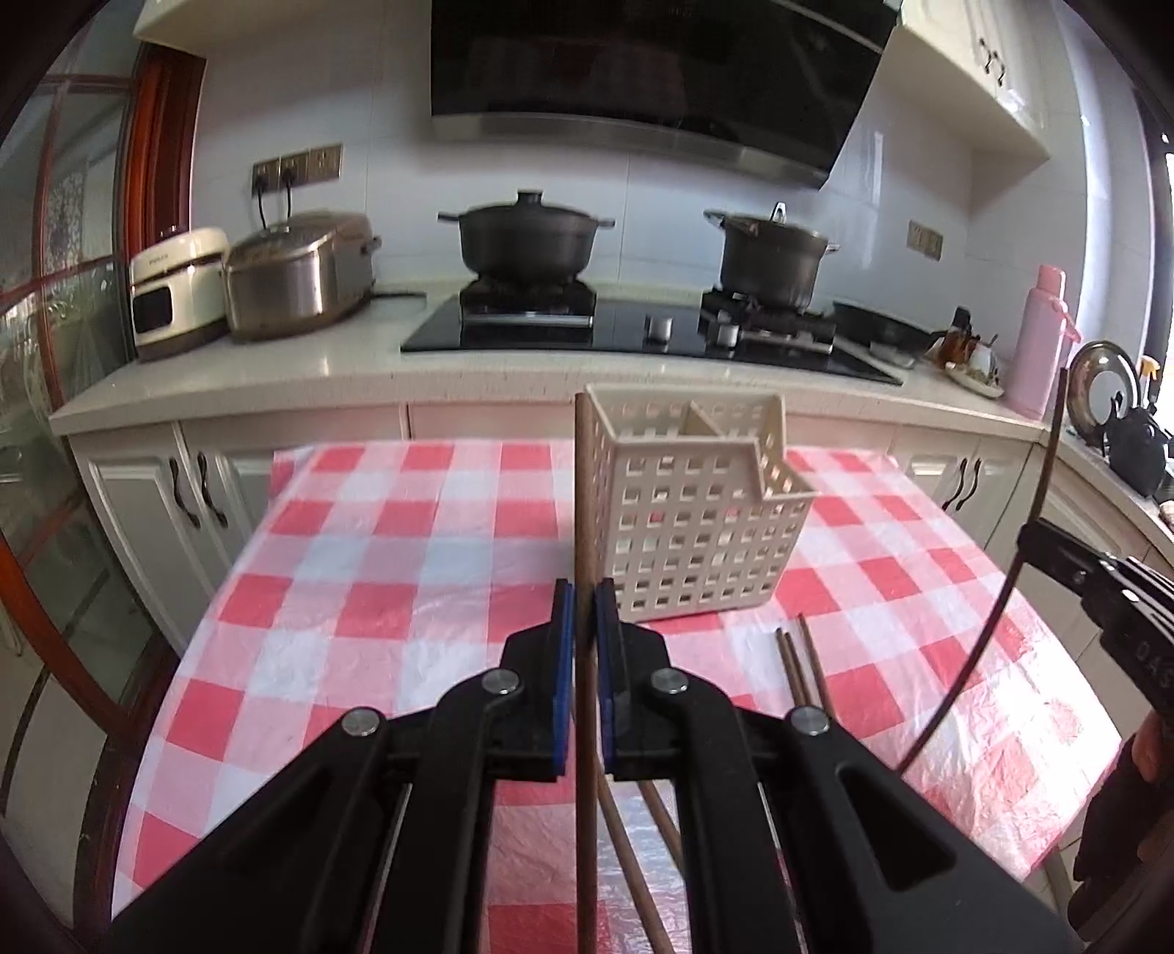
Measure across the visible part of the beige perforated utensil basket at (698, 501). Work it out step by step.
Real size: about 16.0 cm
Edges: (685, 389), (713, 611)
Apparent size = sqrt((713 - 685)^2 + (611 - 389)^2) = 224 px
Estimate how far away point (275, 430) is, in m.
0.49
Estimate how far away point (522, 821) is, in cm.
18.4
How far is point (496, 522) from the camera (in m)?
0.40
